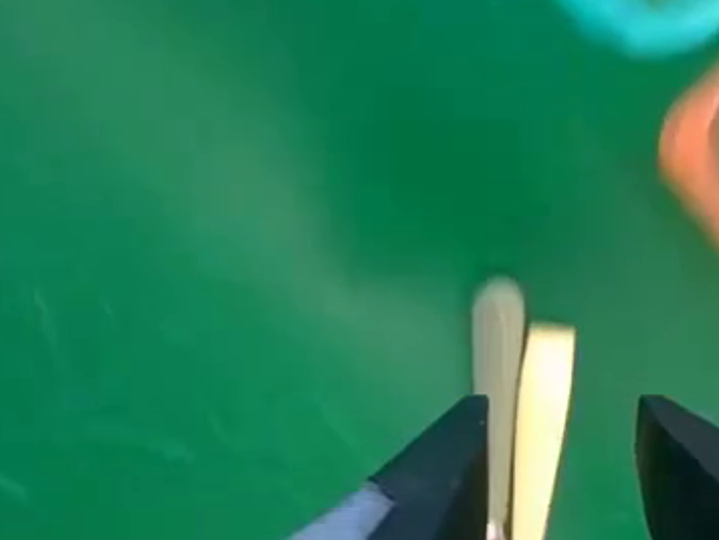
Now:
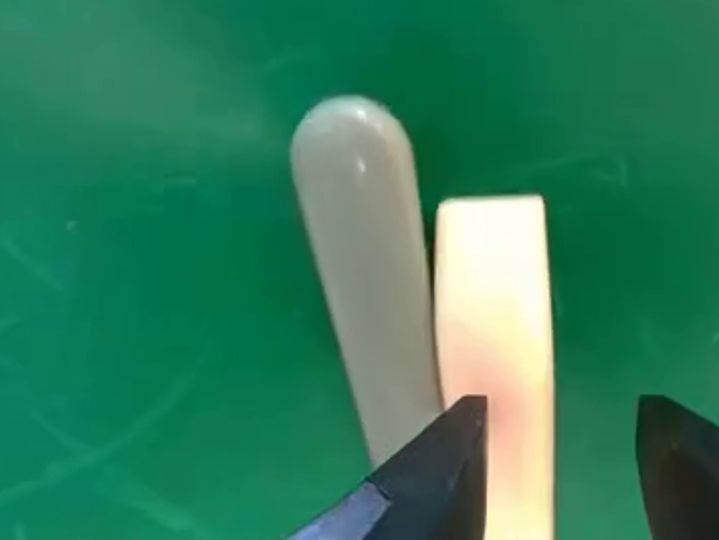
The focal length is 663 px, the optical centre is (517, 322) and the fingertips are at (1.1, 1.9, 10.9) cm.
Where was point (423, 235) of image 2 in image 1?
[521, 342]
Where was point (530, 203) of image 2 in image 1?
[569, 330]
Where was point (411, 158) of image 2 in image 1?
[523, 306]
